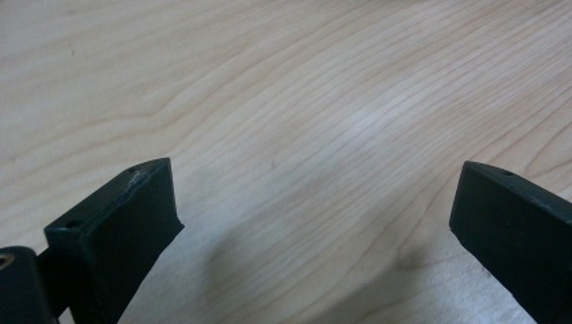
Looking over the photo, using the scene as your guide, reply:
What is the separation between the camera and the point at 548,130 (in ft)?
0.423

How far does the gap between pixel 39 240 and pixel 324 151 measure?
12.4 centimetres

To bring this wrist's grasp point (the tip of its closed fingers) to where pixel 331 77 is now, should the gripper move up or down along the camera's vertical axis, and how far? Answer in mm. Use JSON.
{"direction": "up", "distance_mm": 51}

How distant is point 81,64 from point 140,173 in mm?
131

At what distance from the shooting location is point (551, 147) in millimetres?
125

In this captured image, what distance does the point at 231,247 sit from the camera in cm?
11.3

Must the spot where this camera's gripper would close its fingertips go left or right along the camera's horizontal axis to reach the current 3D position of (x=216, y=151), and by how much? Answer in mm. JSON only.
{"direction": "left", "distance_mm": 41}

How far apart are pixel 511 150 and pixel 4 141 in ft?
0.775

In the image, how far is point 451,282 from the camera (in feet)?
0.337

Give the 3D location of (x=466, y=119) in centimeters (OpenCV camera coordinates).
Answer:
(8.3, -2.0, 13.4)

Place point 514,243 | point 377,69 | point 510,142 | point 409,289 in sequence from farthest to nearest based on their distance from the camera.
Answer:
point 377,69 > point 510,142 > point 409,289 > point 514,243

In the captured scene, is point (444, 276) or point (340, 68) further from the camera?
point (340, 68)

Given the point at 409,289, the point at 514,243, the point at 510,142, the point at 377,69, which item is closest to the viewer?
the point at 514,243

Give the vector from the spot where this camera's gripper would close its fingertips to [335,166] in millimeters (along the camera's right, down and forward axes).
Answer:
(12, -6, 13)

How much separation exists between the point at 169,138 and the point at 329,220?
0.083m

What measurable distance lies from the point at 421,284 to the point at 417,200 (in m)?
0.032

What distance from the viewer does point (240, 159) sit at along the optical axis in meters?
0.131

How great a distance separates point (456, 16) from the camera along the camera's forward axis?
166mm

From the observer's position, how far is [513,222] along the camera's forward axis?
69mm

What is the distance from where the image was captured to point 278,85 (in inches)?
5.89

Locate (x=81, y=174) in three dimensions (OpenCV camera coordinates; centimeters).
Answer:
(-9.3, 0.6, 13.2)

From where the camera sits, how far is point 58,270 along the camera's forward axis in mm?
58

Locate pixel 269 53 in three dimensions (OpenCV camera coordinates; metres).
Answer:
(-0.009, -0.060, 0.161)

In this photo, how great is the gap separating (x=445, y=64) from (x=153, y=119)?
0.496 feet

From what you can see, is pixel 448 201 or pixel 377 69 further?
pixel 377 69

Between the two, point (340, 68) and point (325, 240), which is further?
point (340, 68)

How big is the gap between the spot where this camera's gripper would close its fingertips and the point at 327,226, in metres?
0.019
